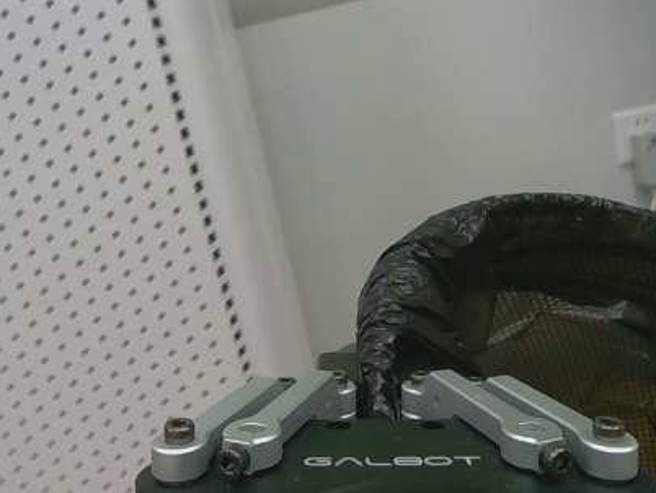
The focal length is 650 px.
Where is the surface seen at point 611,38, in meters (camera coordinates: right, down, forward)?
(0.441, -0.324, 0.973)

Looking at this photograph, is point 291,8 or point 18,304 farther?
point 291,8

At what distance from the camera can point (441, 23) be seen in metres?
0.97

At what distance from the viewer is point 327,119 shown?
1.01 m

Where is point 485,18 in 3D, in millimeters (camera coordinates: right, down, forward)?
(243, -351, 968)

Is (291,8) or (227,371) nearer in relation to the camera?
(227,371)

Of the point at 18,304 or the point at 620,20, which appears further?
the point at 620,20

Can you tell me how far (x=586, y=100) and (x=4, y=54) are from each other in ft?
2.77

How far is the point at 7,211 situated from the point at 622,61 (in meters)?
0.90

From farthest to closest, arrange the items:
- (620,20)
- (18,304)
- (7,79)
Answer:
(620,20) > (18,304) > (7,79)

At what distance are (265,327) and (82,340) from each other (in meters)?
0.15

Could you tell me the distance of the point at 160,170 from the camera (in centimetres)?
48.8

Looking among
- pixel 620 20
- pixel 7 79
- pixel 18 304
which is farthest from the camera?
pixel 620 20

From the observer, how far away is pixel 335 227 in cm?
105.6

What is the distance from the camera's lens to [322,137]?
101.8 cm

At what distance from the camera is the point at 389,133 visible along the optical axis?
1015 millimetres

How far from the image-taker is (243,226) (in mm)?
530

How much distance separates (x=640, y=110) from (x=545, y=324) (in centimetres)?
84.3

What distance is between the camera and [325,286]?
3.551 ft

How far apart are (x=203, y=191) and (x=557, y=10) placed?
721 millimetres

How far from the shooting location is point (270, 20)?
972 mm

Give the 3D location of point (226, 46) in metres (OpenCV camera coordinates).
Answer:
(-0.098, -0.192, 0.608)

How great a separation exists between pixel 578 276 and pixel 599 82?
2.671ft
